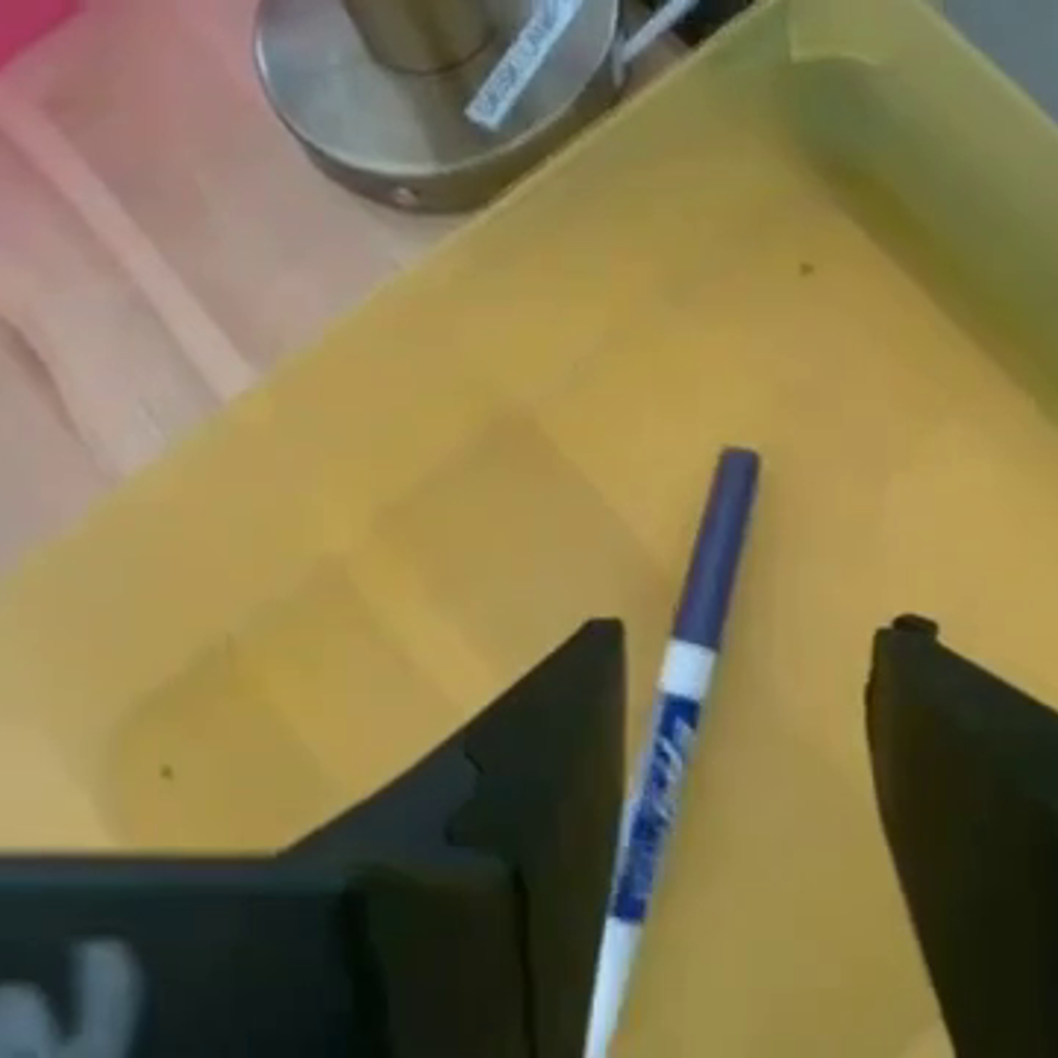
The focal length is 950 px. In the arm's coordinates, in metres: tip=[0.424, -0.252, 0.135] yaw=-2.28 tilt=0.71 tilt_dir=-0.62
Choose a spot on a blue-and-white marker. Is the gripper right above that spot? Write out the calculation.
Blue-and-white marker: pixel (689, 665)
Where the gripper would land: (744, 789)
Gap right in the image ≈ -0.012 m
Gap up in the image ≈ 0.025 m
Image right, in the arm's axes = (cos(yaw), sin(yaw)) = (cos(-2.28), sin(-2.28)) = (-0.651, -0.759)
Image up, in the arm's axes = (-sin(yaw), cos(yaw)) = (0.759, -0.651)
Move = gap right * image right + gap up * image up = -0.012 * (-0.651, -0.759) + 0.025 * (0.759, -0.651) = (0.027, -0.007) m
Goal = tip + move = (0.424, -0.252) + (0.027, -0.007) = (0.451, -0.259) m
Length of the move = sqrt(0.027^2 + (-0.007)^2) = 0.028 m
Lined up (within 0.02 m)? 0.028 >= 0.02, so no
